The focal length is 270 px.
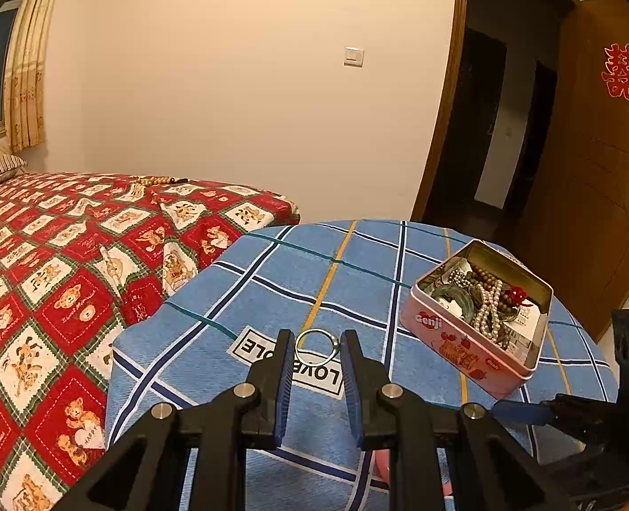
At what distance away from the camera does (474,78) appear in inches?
81.30

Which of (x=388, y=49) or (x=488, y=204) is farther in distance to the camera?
(x=488, y=204)

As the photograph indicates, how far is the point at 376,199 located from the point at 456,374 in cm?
125.7

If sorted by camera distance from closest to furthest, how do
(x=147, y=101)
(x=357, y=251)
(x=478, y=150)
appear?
(x=357, y=251) < (x=147, y=101) < (x=478, y=150)

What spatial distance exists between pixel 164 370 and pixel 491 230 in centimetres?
345.3

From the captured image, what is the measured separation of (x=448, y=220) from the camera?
2617 mm

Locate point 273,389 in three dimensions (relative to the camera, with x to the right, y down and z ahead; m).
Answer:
(-0.013, 0.043, 0.079)

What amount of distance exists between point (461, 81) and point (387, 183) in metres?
2.03

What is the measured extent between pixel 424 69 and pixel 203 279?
132.5 cm

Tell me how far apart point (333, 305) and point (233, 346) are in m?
0.11

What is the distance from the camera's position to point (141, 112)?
1.29m

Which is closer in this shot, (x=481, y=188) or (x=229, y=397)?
(x=229, y=397)

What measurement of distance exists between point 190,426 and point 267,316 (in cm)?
18.3

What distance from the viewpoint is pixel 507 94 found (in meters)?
2.03

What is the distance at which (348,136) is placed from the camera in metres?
1.25

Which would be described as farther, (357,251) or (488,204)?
(488,204)

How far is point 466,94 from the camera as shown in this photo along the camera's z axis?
2179 mm

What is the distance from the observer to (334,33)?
3.226ft

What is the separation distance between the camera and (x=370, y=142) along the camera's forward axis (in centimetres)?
124.4

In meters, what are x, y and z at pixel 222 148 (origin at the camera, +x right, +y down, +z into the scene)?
(-0.504, -0.592, 1.370)

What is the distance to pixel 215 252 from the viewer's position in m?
0.35

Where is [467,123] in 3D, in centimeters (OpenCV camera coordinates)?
(162.5, -142.5, 234.5)

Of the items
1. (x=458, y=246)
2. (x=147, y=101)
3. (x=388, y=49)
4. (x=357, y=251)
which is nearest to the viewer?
(x=357, y=251)
